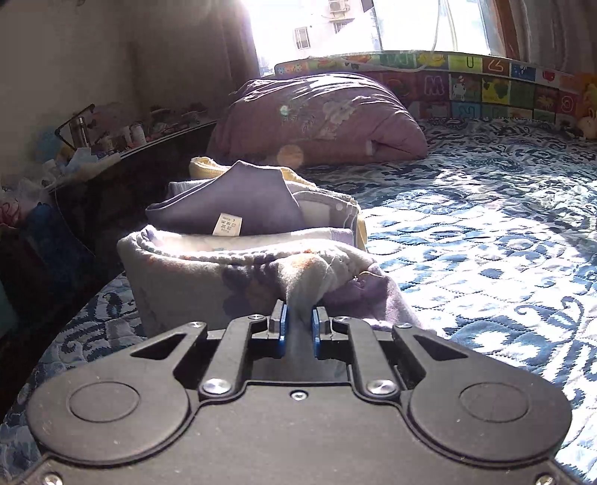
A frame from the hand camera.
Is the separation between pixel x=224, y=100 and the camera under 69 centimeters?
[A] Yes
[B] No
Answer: B
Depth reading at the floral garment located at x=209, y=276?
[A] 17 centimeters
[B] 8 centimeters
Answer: A
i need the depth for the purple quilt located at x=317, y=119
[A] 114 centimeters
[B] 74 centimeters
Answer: B
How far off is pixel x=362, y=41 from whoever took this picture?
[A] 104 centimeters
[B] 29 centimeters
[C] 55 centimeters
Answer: A
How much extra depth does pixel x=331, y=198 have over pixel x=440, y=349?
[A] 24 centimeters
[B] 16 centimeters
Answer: A
